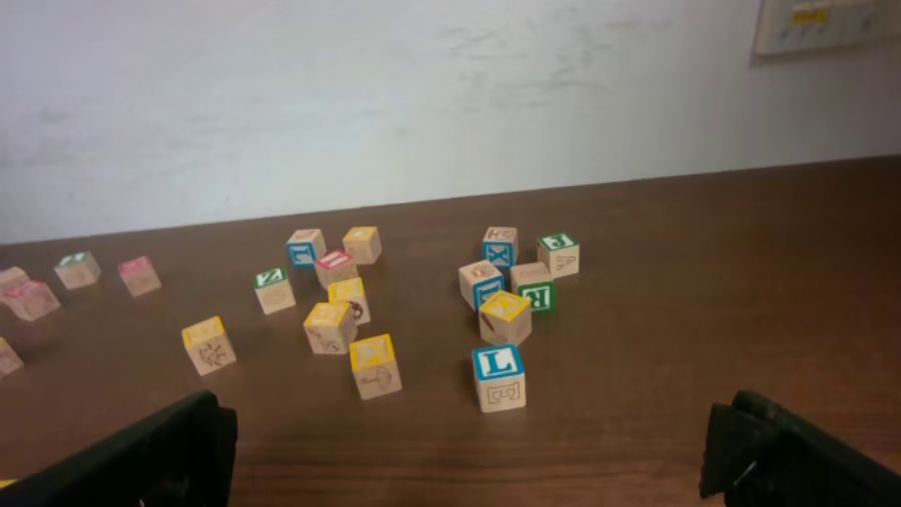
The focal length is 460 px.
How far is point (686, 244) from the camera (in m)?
0.463
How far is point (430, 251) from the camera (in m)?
0.524
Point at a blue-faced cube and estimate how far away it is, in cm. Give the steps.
Pixel: (304, 241)
Opposite edges: (287, 248), (324, 248)
Size in pixels = 324 - 287 = 37 px
Real size ≈ 4.0 cm
Distance from the camera = focal length × real size / size in pixels = 460 × 4.0 / 37 = 49.7 cm
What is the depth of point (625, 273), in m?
0.431
